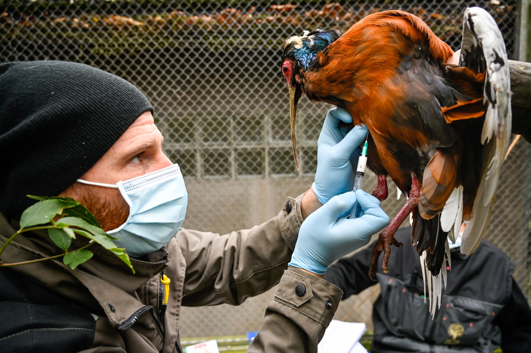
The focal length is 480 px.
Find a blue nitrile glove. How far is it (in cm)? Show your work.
Location: (337, 231)
Edges: (289, 265), (378, 201)
Apparent span = √((378 - 289)² + (265 - 201)²) = 110 px
Real span ≈ 16.0 cm
Distance from the camera = focal length × real span / apparent span = 480 × 16.0 / 110 = 69.8 cm
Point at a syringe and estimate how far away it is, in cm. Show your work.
Location: (359, 177)
Edges: (352, 218), (366, 140)
Apparent span = √((366 - 352)² + (218 - 140)²) = 79 px
Real span ≈ 11.8 cm
Distance from the camera = focal length × real span / apparent span = 480 × 11.8 / 79 = 71.7 cm
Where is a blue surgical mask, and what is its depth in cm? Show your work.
Location: (151, 210)
Edges: (128, 253), (174, 164)
Apparent span = √((174 - 128)² + (253 - 164)²) = 100 px
Real span ≈ 14.4 cm
Distance from the camera = focal length × real span / apparent span = 480 × 14.4 / 100 = 69.1 cm
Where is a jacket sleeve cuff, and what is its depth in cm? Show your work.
Location: (309, 300)
Edges: (277, 288), (336, 309)
Apparent span = √((336 - 277)² + (309 - 288)²) = 63 px
Real span ≈ 8.5 cm
Distance from the camera = focal length × real span / apparent span = 480 × 8.5 / 63 = 64.8 cm
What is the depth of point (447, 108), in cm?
61.6
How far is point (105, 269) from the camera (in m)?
0.65
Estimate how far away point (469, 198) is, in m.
0.68
